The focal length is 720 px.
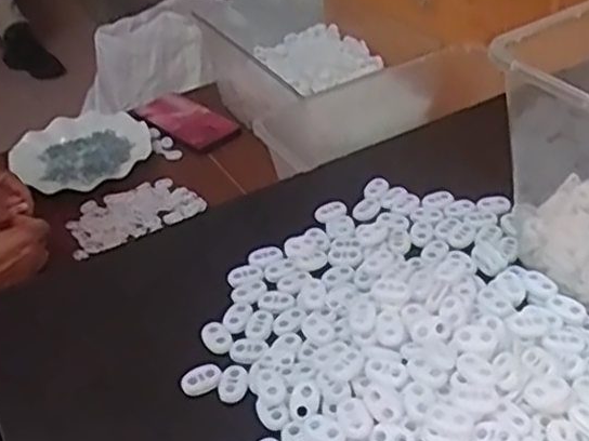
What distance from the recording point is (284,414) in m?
0.373

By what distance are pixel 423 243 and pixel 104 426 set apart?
37.9 cm

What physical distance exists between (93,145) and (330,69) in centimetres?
35.5

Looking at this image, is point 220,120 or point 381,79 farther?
point 220,120

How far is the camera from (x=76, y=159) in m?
1.008

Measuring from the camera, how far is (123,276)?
573 mm

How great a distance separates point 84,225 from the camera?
0.888 meters

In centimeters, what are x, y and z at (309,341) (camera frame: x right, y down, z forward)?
(0.8, 6.8, 41.1)

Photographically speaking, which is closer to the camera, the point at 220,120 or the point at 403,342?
the point at 403,342

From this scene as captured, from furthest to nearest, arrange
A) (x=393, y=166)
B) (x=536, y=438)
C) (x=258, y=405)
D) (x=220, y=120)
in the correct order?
(x=220, y=120) > (x=393, y=166) > (x=258, y=405) > (x=536, y=438)

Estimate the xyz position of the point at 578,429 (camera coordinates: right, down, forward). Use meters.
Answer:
(0.133, 0.098, 0.339)

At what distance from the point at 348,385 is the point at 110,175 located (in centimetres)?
65.9

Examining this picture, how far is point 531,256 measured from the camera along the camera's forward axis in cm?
43.9

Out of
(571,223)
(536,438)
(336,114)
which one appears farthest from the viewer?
(336,114)

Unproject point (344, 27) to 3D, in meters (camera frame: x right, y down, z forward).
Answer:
(0.073, -0.280, 1.048)

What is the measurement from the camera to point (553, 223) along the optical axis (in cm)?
44.0

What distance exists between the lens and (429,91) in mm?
891

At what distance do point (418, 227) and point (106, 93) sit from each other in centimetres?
115.1

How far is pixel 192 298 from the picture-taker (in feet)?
2.017

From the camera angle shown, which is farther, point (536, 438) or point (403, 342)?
point (403, 342)

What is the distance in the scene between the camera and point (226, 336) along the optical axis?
419mm

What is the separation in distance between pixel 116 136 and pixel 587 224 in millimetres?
750

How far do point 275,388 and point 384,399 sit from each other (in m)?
0.059
